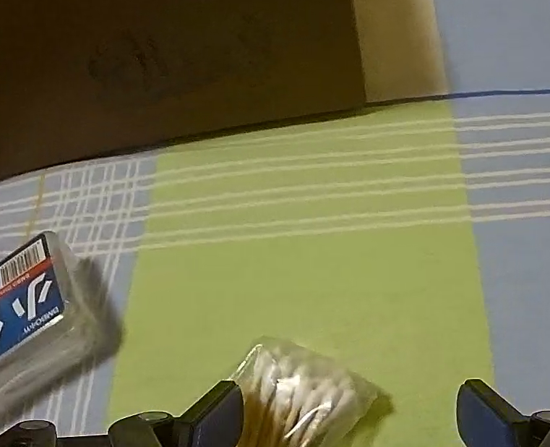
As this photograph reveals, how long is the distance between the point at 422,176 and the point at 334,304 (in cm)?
7.0

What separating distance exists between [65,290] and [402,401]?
13.6cm

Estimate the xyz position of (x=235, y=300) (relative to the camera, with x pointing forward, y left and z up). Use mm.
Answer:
(215, 16, -31)

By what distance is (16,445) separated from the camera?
0.08 metres

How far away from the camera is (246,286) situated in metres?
0.22

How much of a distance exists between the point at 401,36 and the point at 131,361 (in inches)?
8.56

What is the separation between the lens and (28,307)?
20.2 cm

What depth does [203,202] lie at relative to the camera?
9.83 inches

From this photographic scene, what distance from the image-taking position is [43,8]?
20.3 centimetres

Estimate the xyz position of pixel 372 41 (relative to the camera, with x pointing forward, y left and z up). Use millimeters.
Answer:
(286, -52, 102)

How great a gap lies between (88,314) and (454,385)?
0.14 meters

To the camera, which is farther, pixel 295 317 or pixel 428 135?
pixel 428 135

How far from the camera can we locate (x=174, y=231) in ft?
0.80

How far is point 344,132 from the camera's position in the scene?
25.3 cm

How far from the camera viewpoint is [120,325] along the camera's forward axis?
0.729 ft

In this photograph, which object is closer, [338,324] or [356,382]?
[356,382]

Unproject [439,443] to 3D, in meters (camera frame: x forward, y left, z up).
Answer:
(0.162, -0.053, -0.072)

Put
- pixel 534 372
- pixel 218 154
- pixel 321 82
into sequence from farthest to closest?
pixel 218 154
pixel 321 82
pixel 534 372

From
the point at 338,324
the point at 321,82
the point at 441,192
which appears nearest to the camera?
the point at 338,324

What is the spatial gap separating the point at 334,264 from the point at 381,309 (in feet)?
0.09

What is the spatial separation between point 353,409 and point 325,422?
0.038 ft

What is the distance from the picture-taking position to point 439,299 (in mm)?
193
